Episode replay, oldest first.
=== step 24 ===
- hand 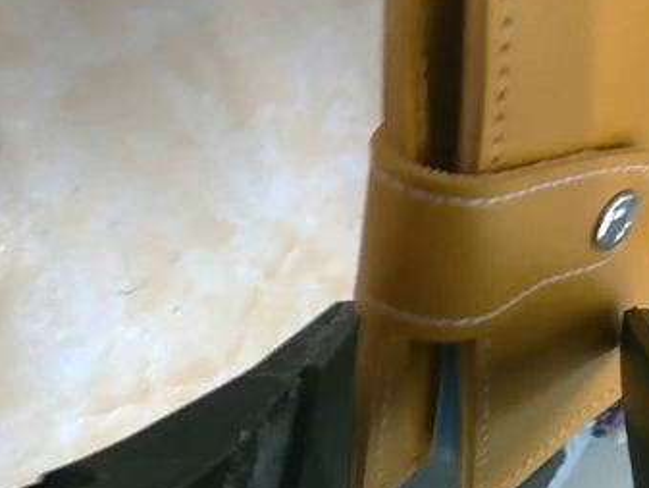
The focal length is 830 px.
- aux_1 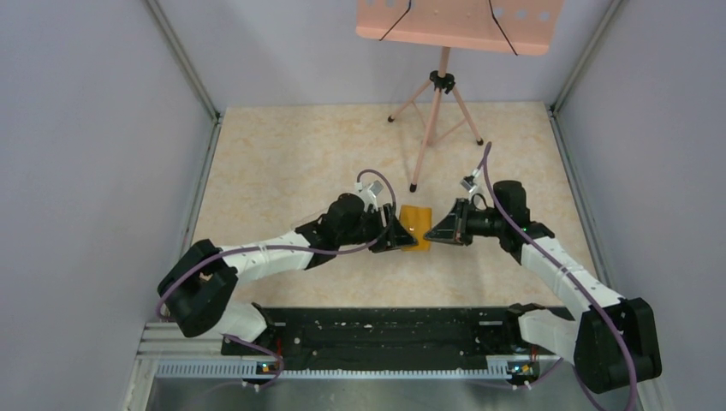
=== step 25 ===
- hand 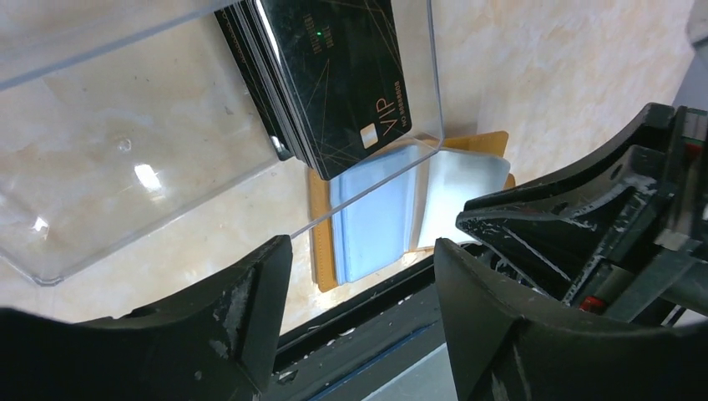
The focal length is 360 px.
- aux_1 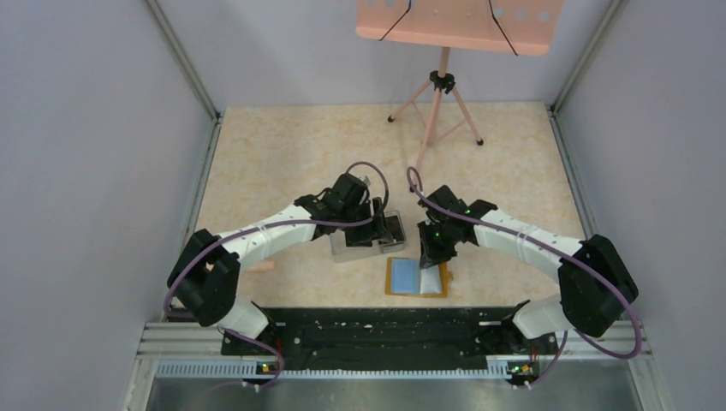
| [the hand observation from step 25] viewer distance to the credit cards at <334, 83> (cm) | 15.5 |
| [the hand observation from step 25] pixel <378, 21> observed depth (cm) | 15.4 |
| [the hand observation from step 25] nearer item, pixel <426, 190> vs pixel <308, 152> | pixel <308, 152> |
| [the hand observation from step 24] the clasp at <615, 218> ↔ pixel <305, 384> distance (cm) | 5.3 |
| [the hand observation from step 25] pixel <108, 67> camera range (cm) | 14.4 |
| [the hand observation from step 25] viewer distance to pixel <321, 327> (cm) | 30.7 |
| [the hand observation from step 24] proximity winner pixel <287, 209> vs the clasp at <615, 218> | clasp at <615, 218> |
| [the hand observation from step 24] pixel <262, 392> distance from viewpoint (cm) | 10.5 |
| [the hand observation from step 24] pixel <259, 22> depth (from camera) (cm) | 26.6 |
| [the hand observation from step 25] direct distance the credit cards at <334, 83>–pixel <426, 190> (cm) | 14.5 |
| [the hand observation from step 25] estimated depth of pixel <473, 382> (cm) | 9.6 |
